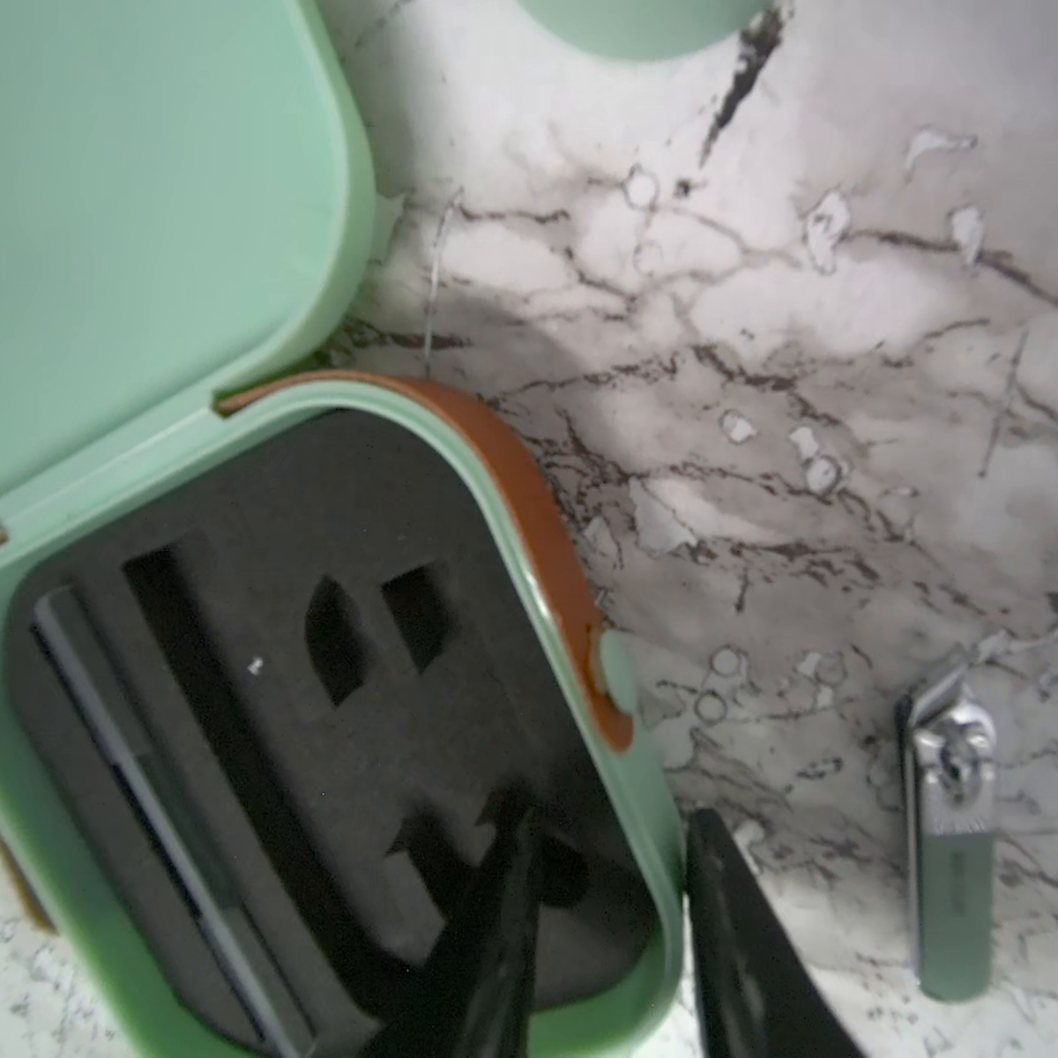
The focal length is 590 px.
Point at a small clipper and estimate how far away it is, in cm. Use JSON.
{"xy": [949, 824], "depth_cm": 8.8}
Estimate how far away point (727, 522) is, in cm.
9.4
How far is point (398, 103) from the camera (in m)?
0.089
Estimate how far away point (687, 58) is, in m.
0.083
